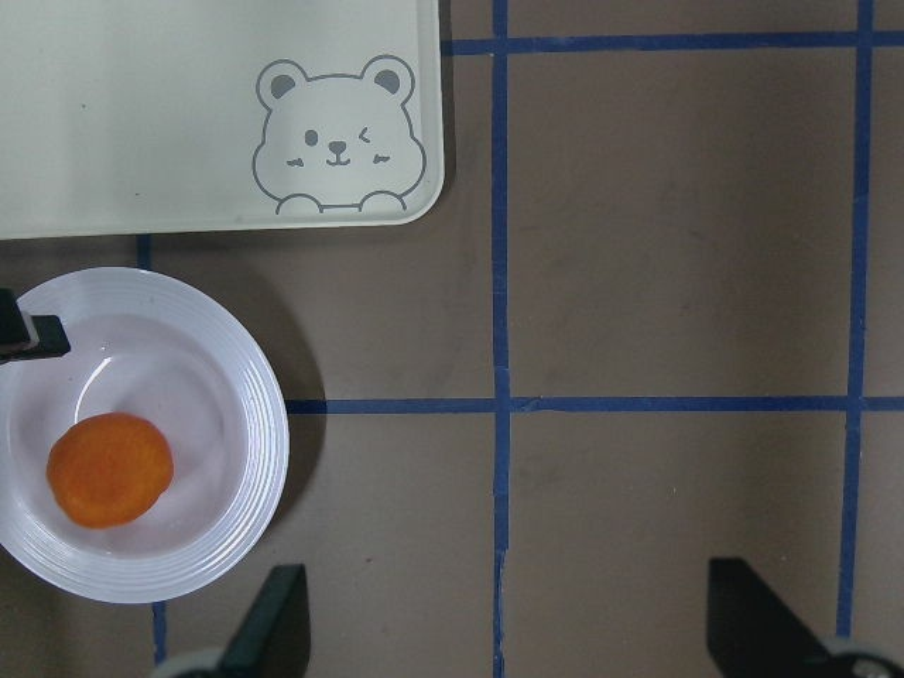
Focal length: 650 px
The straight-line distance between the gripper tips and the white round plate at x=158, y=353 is 0.36 m.
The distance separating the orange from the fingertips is 0.34 m.
